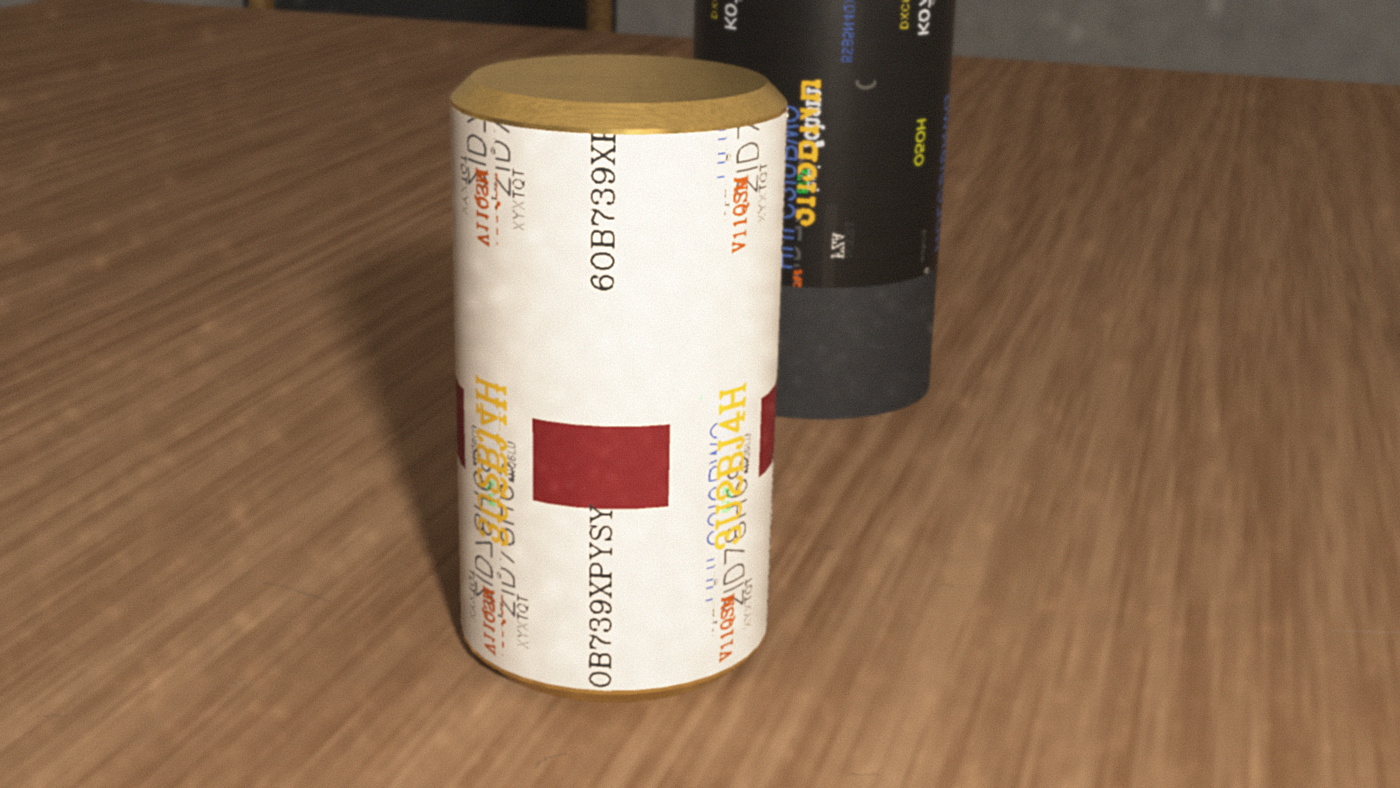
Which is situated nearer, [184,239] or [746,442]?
[746,442]

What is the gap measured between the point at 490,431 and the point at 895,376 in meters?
0.206

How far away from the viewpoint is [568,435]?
13.51 inches

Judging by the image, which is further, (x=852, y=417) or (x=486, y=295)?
(x=852, y=417)

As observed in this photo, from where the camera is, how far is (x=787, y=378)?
0.525 metres

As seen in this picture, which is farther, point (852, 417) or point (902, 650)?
point (852, 417)

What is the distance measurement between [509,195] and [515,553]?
7.2 cm

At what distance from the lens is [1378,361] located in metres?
0.594

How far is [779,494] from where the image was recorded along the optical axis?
473 millimetres

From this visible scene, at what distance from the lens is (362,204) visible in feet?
2.526

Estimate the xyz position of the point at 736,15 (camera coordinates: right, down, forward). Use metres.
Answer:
(0.010, -0.105, 0.500)

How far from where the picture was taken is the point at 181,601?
1.327 feet

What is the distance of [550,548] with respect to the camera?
1.155 feet

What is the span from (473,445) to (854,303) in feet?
0.610

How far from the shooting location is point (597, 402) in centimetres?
34.0

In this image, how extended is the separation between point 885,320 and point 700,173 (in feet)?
0.664

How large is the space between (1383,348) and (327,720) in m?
0.403

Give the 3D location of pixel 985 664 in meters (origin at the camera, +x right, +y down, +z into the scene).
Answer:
(0.061, 0.058, 0.385)

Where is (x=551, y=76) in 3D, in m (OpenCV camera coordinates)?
(-0.029, -0.062, 0.351)

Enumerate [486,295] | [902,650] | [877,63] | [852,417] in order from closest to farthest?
[486,295], [902,650], [877,63], [852,417]

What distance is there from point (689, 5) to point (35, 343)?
3.190 meters

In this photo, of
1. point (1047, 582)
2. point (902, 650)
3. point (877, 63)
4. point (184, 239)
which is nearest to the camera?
point (902, 650)

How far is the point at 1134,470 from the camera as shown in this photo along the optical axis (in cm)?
49.5
